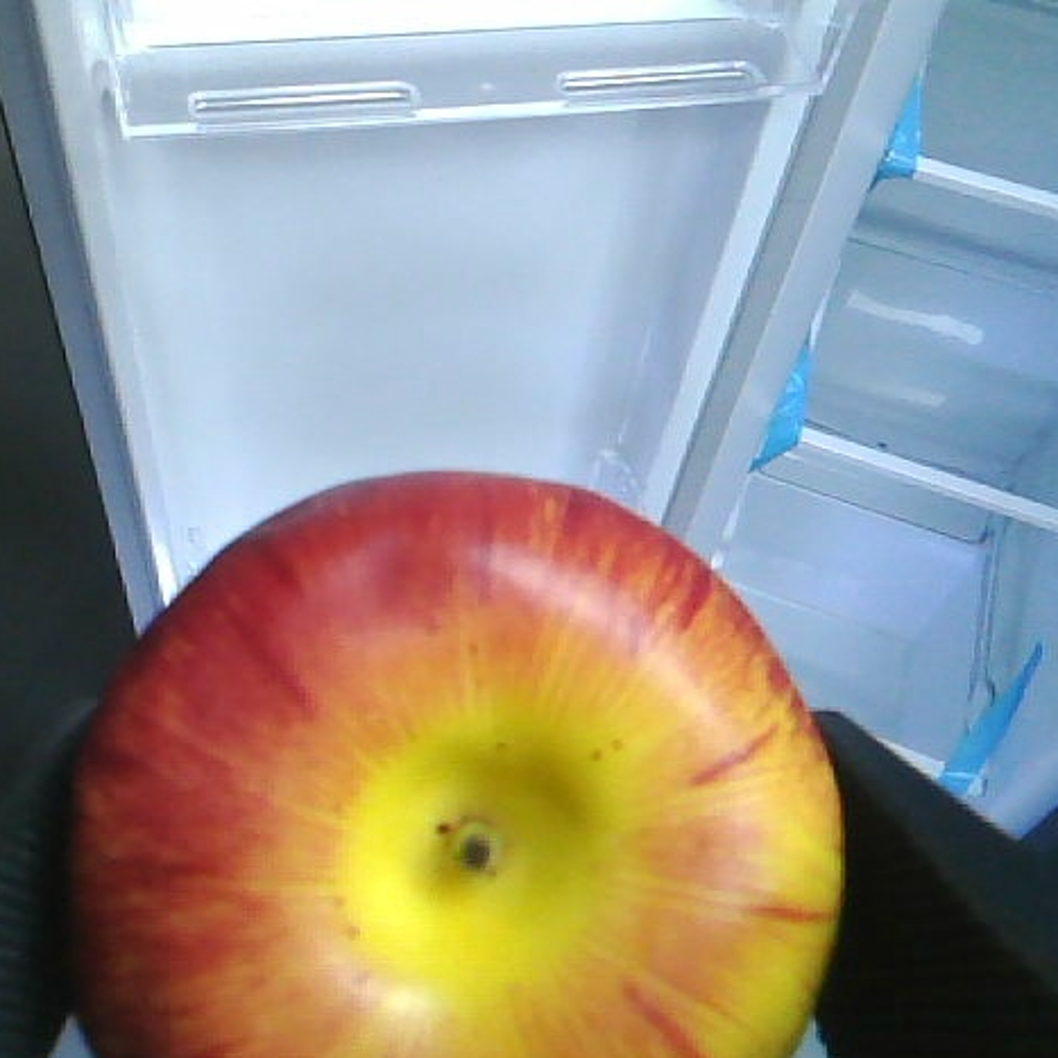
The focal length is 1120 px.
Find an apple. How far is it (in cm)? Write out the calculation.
Pixel: (461, 773)
Edges: (78, 780), (832, 780)
Span in the image = 832 - 78 = 754 px
True span: about 6.5 cm
Depth = focal length * true span / span in the image = 1120 * 6.5 / 754 = 9.7 cm
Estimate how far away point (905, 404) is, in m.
1.218
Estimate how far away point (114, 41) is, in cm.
39.4
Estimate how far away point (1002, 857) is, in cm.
8.9
